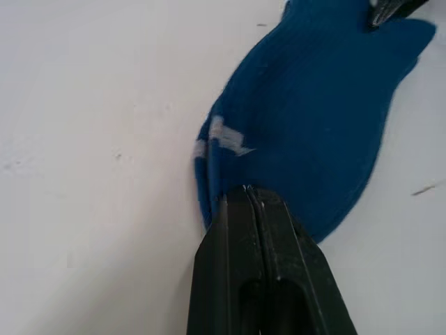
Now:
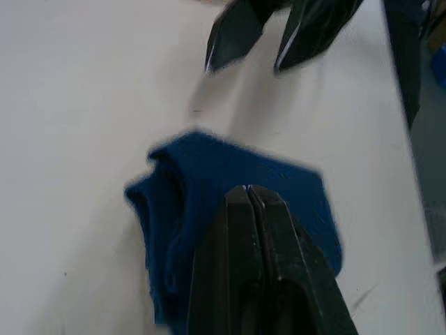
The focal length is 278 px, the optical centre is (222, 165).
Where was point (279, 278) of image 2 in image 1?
on the gripper
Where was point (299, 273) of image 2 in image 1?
on the gripper
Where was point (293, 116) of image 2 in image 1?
hidden
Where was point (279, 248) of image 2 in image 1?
on the gripper
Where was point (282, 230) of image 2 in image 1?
on the gripper
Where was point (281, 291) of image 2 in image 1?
on the gripper
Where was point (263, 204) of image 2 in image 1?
on the gripper
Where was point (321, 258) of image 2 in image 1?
on the gripper
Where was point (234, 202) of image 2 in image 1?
on the gripper
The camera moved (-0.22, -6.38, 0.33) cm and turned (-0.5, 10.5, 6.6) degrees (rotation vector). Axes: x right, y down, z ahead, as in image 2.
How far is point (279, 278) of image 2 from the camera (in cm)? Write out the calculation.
In image 1: it moves with the camera, so can't triangulate
Estimated depth ≈ 5.6 cm
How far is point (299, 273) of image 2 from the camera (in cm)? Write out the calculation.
In image 1: it moves with the camera, so can't triangulate
Estimated depth ≈ 5.8 cm
